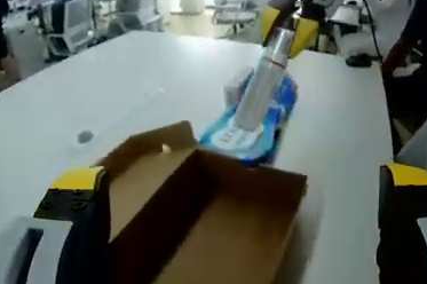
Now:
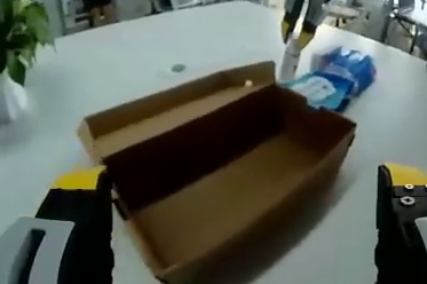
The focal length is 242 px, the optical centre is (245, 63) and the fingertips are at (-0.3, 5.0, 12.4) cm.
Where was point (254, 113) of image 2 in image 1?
[185, 187]
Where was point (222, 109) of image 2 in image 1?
[150, 202]
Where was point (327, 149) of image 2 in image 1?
[287, 218]
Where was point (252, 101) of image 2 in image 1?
[179, 176]
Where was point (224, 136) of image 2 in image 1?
[164, 225]
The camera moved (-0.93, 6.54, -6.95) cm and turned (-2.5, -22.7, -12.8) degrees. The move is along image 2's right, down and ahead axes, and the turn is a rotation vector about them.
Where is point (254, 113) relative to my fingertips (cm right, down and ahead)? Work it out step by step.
Same point in image 1: (185, 187)
Lens distortion: too large to triangulate
Estimated depth ≈ 37.5 cm
Right of the camera ≈ 1.5 cm
Down from the camera ≈ 8.0 cm
From the fingertips = (right, down, depth) - fingertips = (1.5, 8.0, 37.5) - (-0.3, 5.0, 12.4) = (1.8, 3.0, 25.1) cm
Would closing now pinch that exact spot? no
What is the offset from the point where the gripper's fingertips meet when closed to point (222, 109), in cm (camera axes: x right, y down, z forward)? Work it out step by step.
Same point in image 1: (150, 202)
Lens distortion: too large to triangulate
Estimated depth ≈ 32.9 cm
Right of the camera = (x - centre x) · depth / focal length = (222 - 245) · 32.9 / 242 = -3.1 cm
Down from the camera = (y - centre y) · depth / focal length = (109 - 63) · 32.9 / 242 = 6.3 cm
From the fingertips = (right, down, depth) - fingertips = (-3.1, 6.3, 32.9) - (-0.3, 5.0, 12.4) = (-2.8, 1.3, 20.5) cm
Would closing now pinch that exact spot? no
